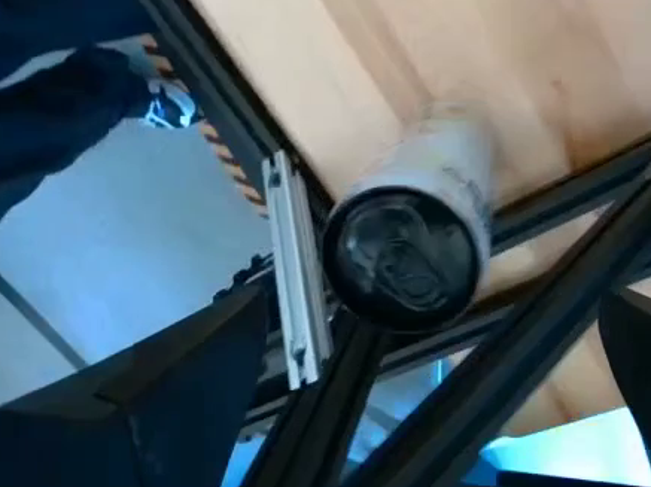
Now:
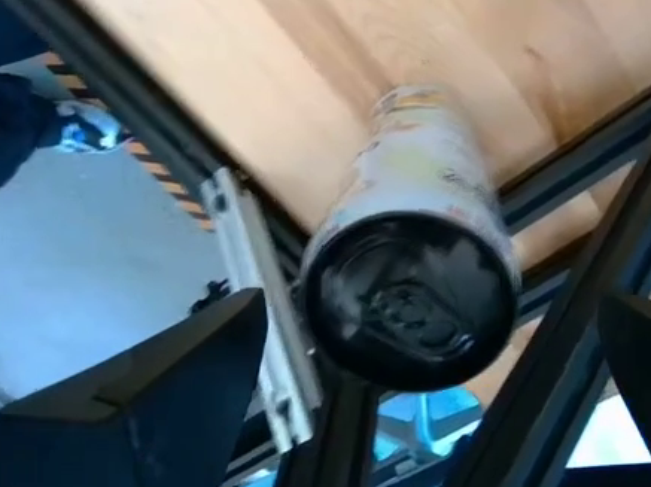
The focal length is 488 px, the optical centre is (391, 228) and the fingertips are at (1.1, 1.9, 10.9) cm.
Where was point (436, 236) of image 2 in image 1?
[427, 209]
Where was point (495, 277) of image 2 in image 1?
[469, 250]
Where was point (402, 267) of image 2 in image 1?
[400, 230]
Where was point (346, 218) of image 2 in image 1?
[363, 186]
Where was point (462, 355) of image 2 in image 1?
[436, 309]
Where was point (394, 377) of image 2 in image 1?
[383, 317]
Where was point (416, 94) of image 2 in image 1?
[448, 108]
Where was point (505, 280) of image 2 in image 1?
[474, 253]
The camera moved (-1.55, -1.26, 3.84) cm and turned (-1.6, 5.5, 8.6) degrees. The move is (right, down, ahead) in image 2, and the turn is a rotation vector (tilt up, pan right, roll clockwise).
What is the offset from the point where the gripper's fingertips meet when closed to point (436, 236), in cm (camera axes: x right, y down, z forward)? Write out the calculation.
Same point in image 1: (427, 209)
Lens distortion: small
Corrected for the turn = (427, 209) rotated by (1.6, -5.5, -8.6) degrees = (376, 194)
Disparity in x = 376 - 436 = -60 px
Pixels from centre = 376 - 391 = -15 px
Depth = (focal length * move right - pixels from centre * move ahead) / disparity = (488 * (-1.55) - (-15) * 3.84) / (-60) = (-756.4 - (-57.6)) / (-60) = -698.8 / (-60) = 11.6 cm
Right of the camera = (x - centre x) * depth / focal length = (436 - 391) * 11.6 / 488 = 1.1 cm
Down from the camera = (y - centre y) * depth / focal length = (236 - 228) * 11.6 / 488 = 0.2 cm
From the fingertips = (right, down, depth) - fingertips = (1.1, 0.2, 11.6) - (1.1, 1.9, 10.9) = (0.0, -1.7, 0.7) cm
Would closing now pinch that exact spot? maybe
